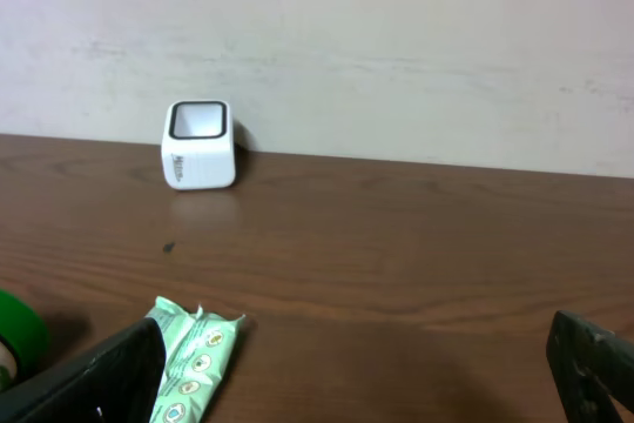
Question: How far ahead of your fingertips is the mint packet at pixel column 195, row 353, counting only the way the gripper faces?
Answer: roughly 12.2 cm

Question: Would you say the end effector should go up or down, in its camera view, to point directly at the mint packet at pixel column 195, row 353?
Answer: down

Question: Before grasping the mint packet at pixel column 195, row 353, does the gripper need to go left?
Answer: yep

